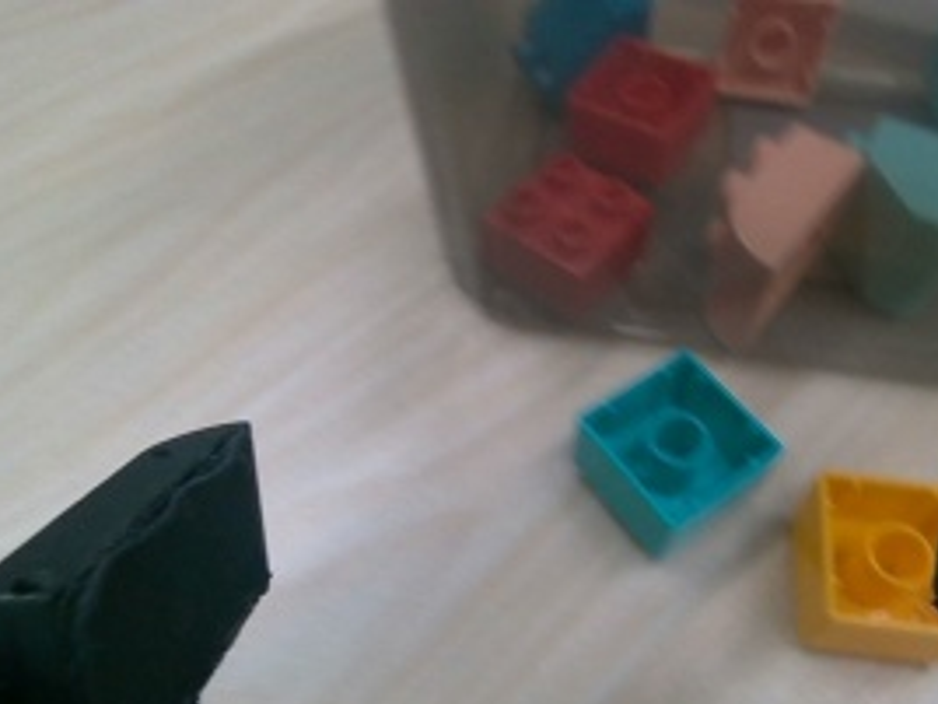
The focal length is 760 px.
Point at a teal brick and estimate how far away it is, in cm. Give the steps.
Position in the image: (677, 450)
Opposite edges: (600, 502), (733, 399)
Apparent size = sqrt((733 - 600)^2 + (502 - 399)^2) = 168 px
Physical size ≈ 3.7 cm
Distance from the camera = focal length * physical size / apparent size = 760 * 3.7 / 168 = 16.7 cm
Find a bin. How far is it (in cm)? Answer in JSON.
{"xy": [463, 211], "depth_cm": 17.0}
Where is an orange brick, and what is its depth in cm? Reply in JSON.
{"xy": [880, 565], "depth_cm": 15.5}
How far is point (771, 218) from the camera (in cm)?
16.8
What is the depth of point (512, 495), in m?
0.179
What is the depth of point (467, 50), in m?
0.133
